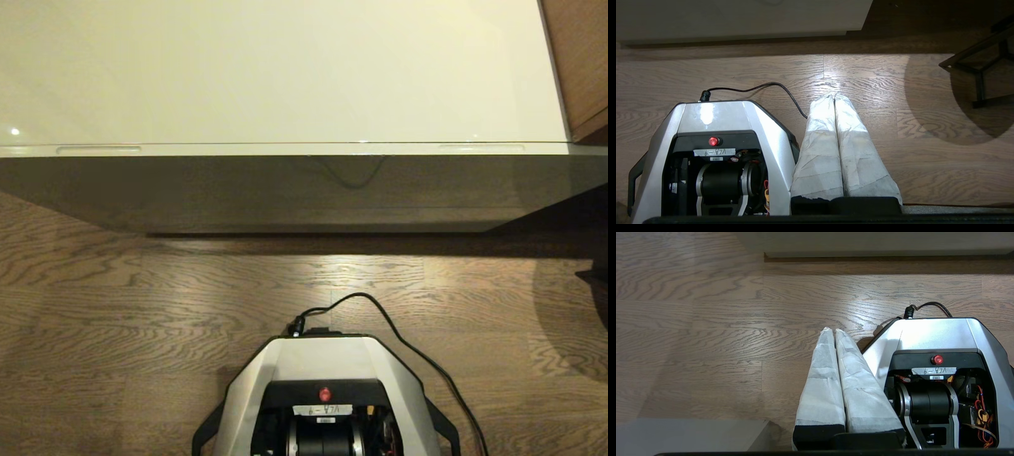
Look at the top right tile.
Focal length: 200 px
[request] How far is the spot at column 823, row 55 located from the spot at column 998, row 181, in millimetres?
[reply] 901 millimetres
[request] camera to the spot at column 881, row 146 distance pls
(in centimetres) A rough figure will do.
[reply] 83 centimetres
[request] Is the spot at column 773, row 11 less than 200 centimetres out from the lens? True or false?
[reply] true
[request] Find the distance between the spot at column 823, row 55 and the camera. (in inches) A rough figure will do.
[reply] 34 inches
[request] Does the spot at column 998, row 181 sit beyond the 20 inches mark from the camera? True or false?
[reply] true
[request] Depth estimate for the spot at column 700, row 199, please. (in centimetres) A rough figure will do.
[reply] 64 centimetres
